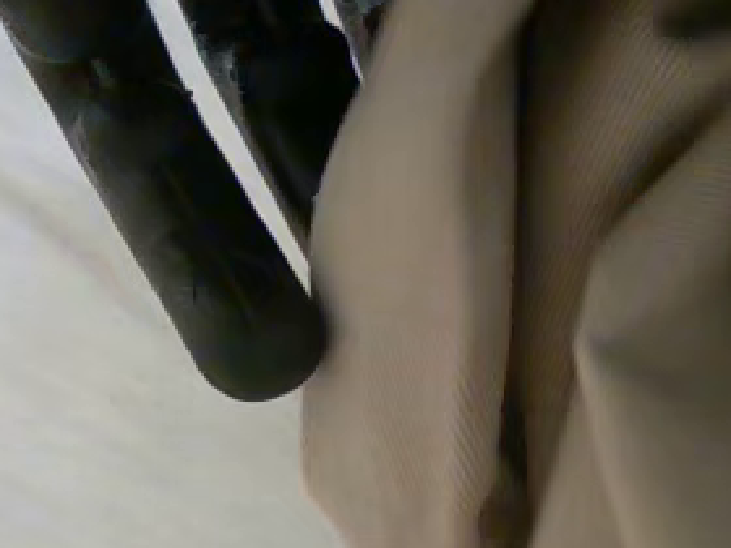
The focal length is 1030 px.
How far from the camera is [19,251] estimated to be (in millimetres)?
631

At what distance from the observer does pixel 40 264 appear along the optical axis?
2.054 ft

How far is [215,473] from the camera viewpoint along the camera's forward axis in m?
0.555

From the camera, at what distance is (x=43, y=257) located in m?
0.628

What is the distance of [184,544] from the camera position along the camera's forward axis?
0.537 m

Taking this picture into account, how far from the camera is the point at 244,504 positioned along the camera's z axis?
545mm
